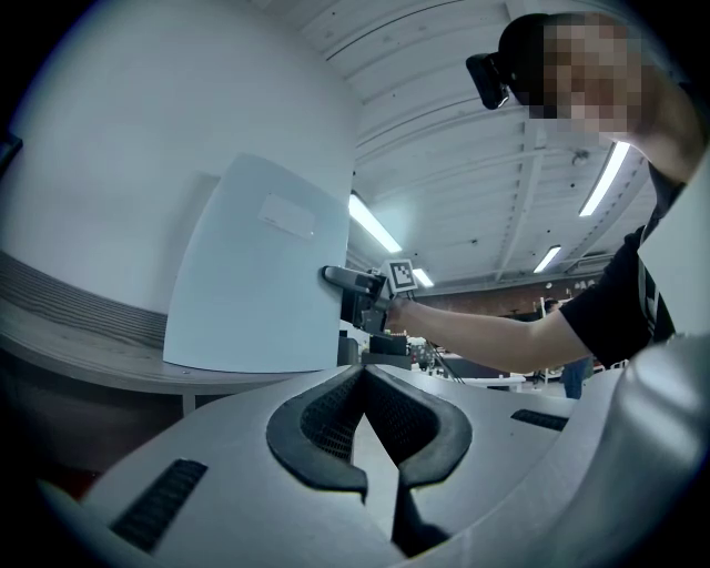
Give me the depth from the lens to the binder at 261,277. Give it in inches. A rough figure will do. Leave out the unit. 8
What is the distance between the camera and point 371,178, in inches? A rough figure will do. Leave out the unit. 65
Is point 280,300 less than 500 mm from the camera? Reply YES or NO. YES.
